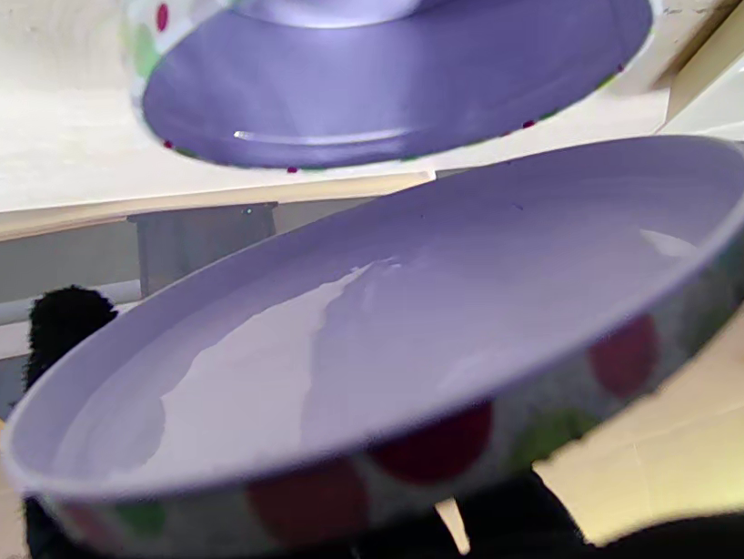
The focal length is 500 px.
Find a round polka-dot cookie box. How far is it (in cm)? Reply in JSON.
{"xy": [388, 25], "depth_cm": 19.0}
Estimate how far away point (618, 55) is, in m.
0.136
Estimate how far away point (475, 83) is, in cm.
18.1
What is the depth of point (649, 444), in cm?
50.8
